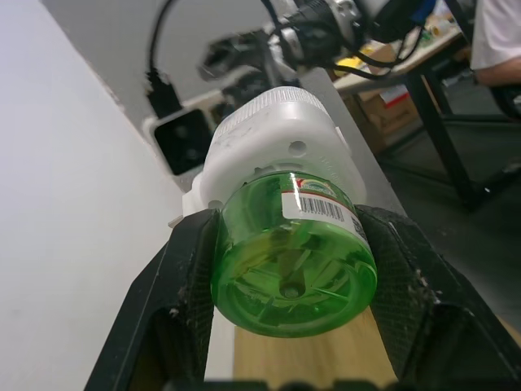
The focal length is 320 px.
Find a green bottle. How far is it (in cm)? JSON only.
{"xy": [294, 274], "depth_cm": 8.0}
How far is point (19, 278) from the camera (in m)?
0.276
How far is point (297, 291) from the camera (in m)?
0.083
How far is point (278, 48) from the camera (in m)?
0.277
